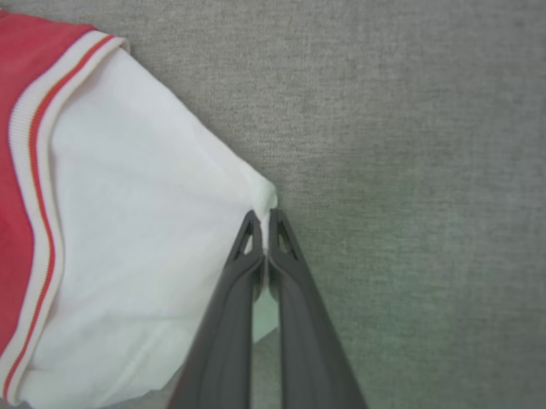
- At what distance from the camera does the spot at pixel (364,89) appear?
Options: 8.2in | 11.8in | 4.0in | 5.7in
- 4.0in
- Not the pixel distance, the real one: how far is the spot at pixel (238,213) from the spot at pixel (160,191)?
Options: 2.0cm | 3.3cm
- 3.3cm
